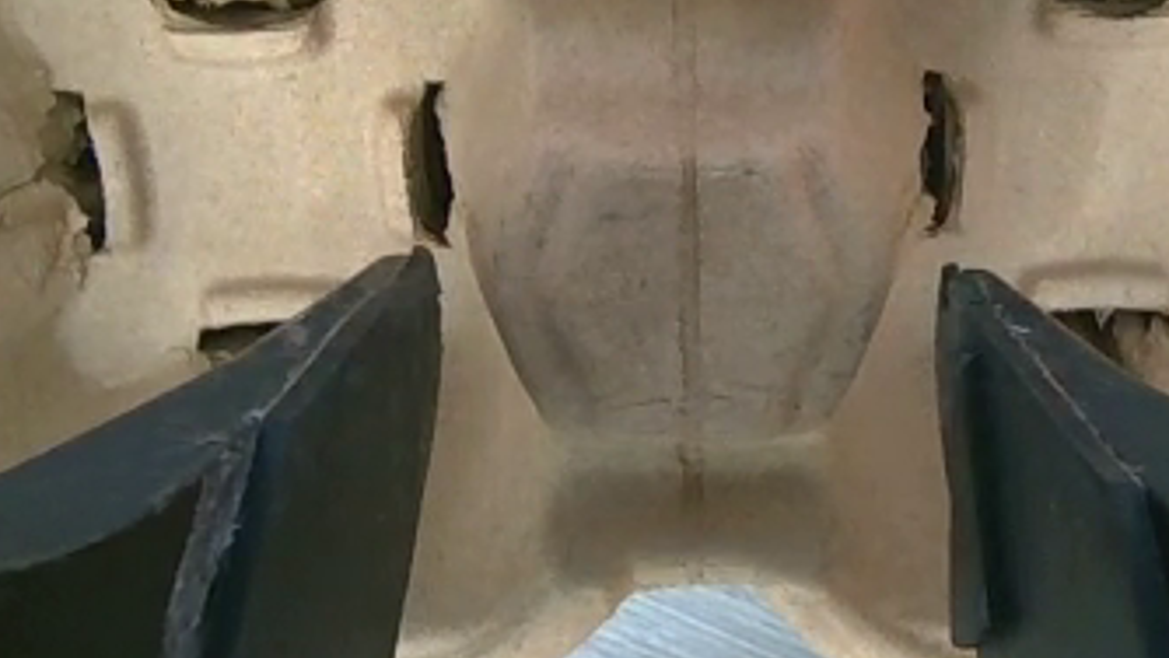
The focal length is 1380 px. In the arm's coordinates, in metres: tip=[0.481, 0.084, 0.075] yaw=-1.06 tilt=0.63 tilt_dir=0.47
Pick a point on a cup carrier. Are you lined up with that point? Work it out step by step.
Cup carrier: pixel (687, 120)
Spot straight below the gripper: (683, 300)
Offset right in the image ≈ -0.001 m
Offset up in the image ≈ 0.026 m
Image right, in the arm's axes = (cos(yaw), sin(yaw)) = (cos(-1.06), sin(-1.06)) = (0.489, -0.872)
Image up, in the arm's axes = (-sin(yaw), cos(yaw)) = (0.872, 0.489)
Move = offset right · image right + offset up · image up = -0.001 · (0.489, -0.872) + 0.026 · (0.872, 0.489) = (0.022, 0.014) m
New position = tip + move = (0.481, 0.084) + (0.022, 0.014) = (0.503, 0.098) m
Distance to move = √(0.022² + 0.014²) = 0.026 m
Lined up (within 0.02 m)? 0.026 ≥ 0.02, so no
